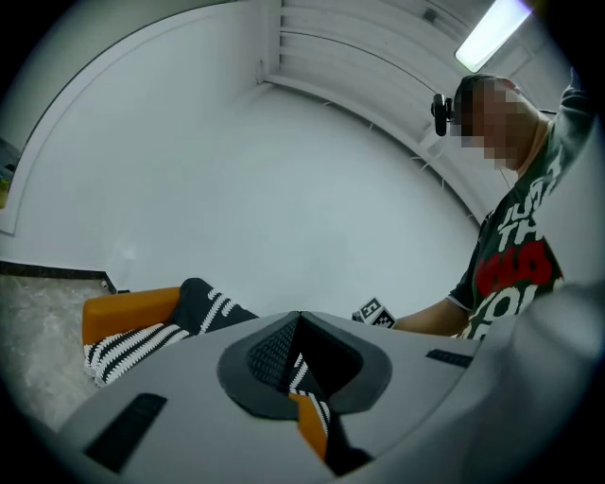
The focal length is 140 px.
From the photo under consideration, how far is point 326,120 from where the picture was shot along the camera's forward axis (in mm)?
1154

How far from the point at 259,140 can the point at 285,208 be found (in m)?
0.674

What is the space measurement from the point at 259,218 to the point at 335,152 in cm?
85.5

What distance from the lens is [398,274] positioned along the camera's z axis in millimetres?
993

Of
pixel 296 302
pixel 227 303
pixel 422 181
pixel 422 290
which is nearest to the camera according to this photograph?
pixel 227 303

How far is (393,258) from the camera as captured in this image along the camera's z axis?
3.307 feet

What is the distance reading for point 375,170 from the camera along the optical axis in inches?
43.82

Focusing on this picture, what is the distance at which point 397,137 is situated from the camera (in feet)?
3.576

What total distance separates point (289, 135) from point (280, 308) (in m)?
1.371

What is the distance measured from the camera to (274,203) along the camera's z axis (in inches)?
37.81

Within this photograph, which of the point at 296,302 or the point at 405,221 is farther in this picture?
the point at 405,221

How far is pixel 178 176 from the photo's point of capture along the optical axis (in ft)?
2.882

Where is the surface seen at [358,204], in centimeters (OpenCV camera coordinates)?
(45.0, -29.0, 103.8)

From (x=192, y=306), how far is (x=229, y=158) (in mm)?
1086

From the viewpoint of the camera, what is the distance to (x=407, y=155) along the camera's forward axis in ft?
3.957

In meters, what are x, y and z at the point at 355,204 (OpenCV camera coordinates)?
(0.425, -0.288, 1.035)

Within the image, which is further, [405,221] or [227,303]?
[405,221]

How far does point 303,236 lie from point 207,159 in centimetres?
100.1

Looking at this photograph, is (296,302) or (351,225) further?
(351,225)

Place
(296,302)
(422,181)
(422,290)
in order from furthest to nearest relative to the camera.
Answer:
(422,181) → (422,290) → (296,302)

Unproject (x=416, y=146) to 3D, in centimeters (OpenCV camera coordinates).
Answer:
(116.8, -97.1, 103.8)

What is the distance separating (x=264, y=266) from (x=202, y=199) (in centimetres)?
65.9

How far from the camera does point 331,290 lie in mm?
911
